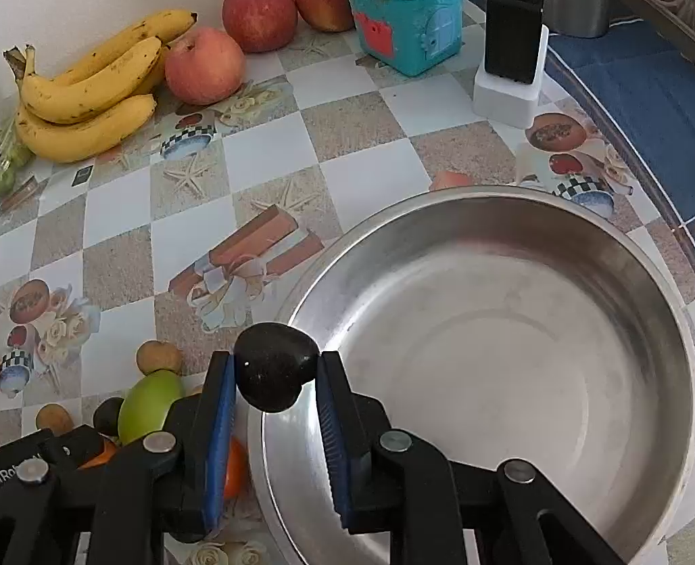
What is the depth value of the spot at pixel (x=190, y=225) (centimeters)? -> 27.8 cm
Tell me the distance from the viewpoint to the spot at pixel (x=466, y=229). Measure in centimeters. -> 22.9 cm
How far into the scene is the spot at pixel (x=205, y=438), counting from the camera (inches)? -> 3.2 in
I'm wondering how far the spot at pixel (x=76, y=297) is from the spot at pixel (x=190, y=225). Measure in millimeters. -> 109 mm
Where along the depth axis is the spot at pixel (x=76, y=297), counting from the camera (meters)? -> 0.267 m
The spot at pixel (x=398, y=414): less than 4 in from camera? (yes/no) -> no
